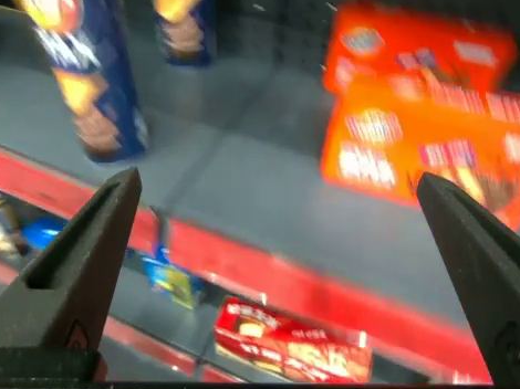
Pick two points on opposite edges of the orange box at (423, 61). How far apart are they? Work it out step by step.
Actual size ≈ 17.4 cm
Endpoints: (330, 42), (502, 77)
Size in pixels = √((502 - 330)² + (77 - 42)²) = 176 px
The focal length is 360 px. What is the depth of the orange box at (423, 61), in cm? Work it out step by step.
Distance = focal length × actual size / size in pixels = 360 × 17.4 / 176 = 35.6 cm
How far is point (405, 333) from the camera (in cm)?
26.5
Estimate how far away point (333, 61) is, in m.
0.415
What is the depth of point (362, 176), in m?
0.320
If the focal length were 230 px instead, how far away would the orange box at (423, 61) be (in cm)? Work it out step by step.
Distance = focal length × actual size / size in pixels = 230 × 17.4 / 176 = 22.7 cm
